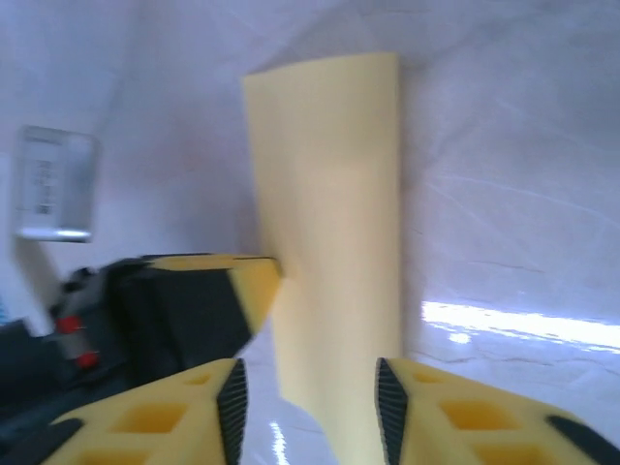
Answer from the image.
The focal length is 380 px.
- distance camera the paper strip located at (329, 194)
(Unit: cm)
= 17.7
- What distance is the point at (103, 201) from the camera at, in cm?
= 29.5
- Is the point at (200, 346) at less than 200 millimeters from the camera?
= yes
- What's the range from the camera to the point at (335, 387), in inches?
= 8.5
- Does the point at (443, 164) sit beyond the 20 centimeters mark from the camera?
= no
